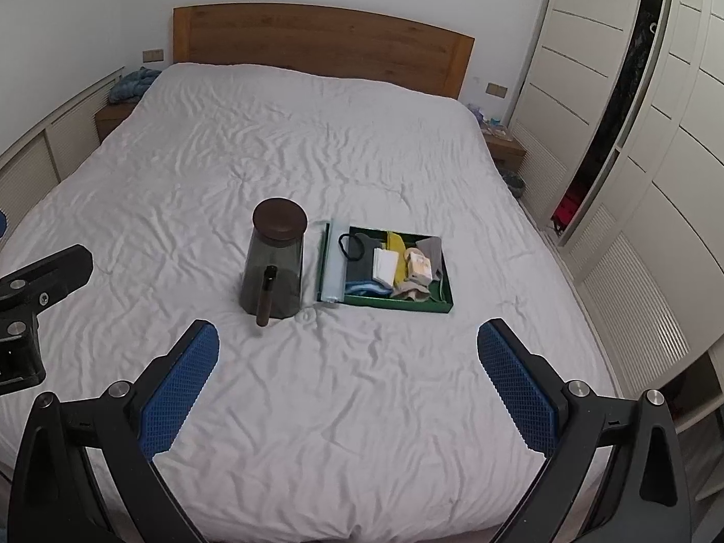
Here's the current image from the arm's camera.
Which would the camera see as farther away: the white bed at pixel [291, 166] or the brown lid at pixel [279, 219]?
The white bed
Please give distance of the green tray at pixel [438, 306] from the brown lid at pixel [279, 219]. Roughly is fine.
~34cm
I'd like to know the width of the brown lid at pixel [279, 219]. Roughly is fine.
~8cm
